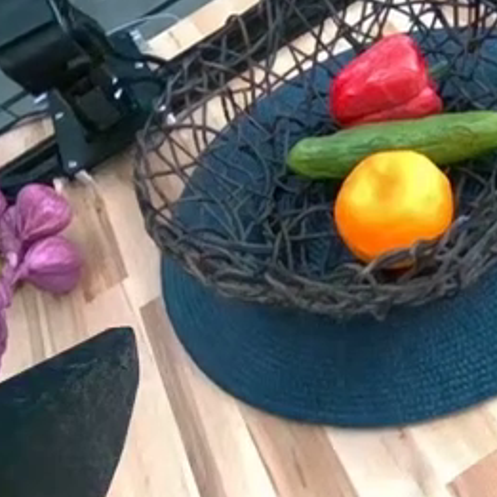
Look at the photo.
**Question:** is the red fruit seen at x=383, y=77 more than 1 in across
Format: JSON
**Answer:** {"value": true}

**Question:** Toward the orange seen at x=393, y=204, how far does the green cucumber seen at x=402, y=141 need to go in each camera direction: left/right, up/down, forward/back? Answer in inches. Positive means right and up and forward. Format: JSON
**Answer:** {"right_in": -0.6, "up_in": -1.9, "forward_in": -2.2}

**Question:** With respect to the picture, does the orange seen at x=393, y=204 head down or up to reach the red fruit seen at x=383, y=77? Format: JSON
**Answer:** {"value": "up"}

